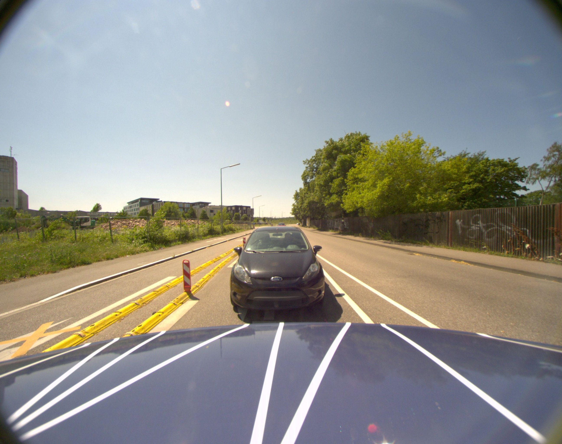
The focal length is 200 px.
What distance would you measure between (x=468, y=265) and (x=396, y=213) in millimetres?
8712

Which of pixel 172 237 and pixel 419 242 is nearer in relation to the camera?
pixel 419 242

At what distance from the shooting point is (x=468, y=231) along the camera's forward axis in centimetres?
995

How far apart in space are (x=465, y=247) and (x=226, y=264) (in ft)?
38.6

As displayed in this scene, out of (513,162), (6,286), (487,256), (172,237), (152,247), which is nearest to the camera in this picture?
(6,286)

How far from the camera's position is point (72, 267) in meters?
7.08

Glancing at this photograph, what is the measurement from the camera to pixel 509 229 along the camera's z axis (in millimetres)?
8260

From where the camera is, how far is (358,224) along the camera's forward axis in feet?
70.7

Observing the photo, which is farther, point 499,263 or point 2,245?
point 2,245

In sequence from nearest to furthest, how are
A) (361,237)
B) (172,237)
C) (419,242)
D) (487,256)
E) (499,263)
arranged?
(499,263)
(487,256)
(419,242)
(172,237)
(361,237)

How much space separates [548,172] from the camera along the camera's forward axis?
152ft

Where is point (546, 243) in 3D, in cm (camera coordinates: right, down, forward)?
(959, 71, 717)

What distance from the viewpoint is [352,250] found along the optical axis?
475 inches

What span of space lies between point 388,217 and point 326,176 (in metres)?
11.1

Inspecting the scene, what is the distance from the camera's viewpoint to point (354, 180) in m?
22.4

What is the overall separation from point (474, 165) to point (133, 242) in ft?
222

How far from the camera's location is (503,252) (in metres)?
8.45

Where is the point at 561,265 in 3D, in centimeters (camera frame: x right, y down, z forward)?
(957, 141, 676)

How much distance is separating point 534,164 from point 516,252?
7080 cm

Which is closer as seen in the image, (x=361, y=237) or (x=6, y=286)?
(x=6, y=286)

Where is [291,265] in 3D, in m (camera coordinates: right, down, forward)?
(0.16, 0.72, 3.48)

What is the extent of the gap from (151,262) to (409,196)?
52.1 feet

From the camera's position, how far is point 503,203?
1848 inches
